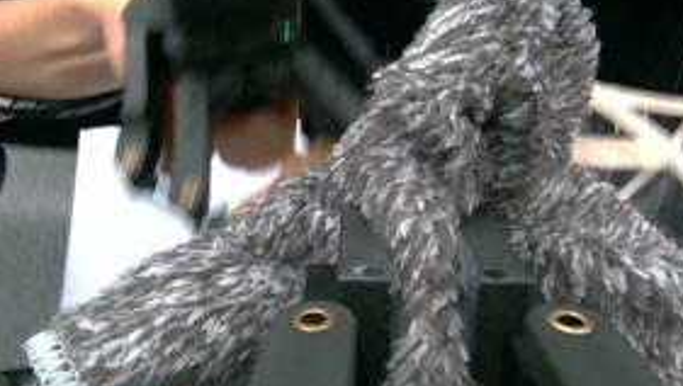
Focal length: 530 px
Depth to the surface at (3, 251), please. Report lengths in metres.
1.294 metres, roughly.

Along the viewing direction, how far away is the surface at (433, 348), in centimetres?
That's 7.2 centimetres.

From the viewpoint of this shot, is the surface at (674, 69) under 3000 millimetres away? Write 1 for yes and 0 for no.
1

